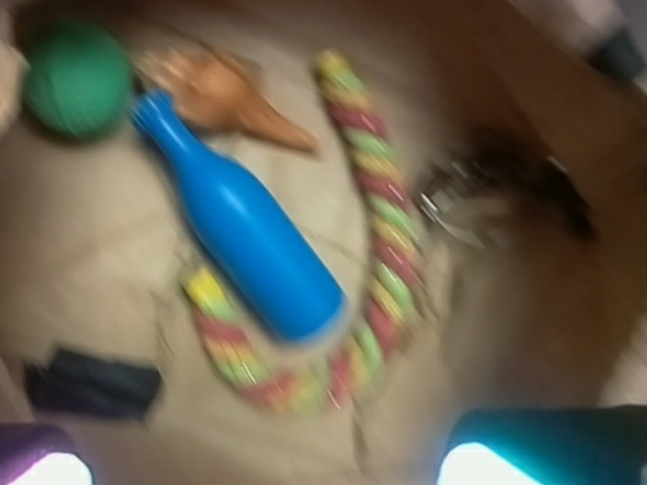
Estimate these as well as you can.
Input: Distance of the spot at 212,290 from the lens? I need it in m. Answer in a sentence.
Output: The estimated depth of the spot at 212,290 from the camera is 0.184 m.
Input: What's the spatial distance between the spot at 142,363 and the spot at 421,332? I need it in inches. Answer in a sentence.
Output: The segment joining the spot at 142,363 and the spot at 421,332 has a length of 5.1 in.
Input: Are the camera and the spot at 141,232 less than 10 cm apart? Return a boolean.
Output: false
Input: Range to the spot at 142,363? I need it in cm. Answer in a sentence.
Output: The range from the camera to the spot at 142,363 is 18.5 cm.
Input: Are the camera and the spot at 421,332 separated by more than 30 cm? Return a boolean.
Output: false
